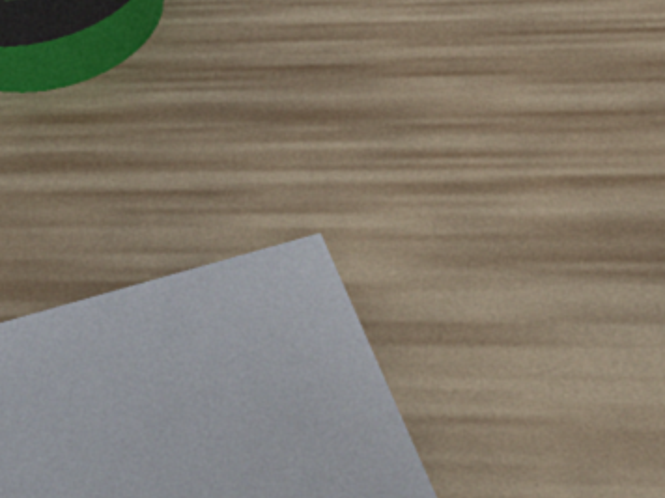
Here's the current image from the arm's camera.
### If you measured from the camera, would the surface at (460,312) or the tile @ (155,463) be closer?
tile @ (155,463)

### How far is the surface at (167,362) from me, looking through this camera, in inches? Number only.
6.4

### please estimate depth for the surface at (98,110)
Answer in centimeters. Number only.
21.6

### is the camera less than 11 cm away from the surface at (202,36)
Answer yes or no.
no

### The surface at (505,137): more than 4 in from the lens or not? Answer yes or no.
yes

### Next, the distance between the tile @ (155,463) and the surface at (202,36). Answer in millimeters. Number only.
123

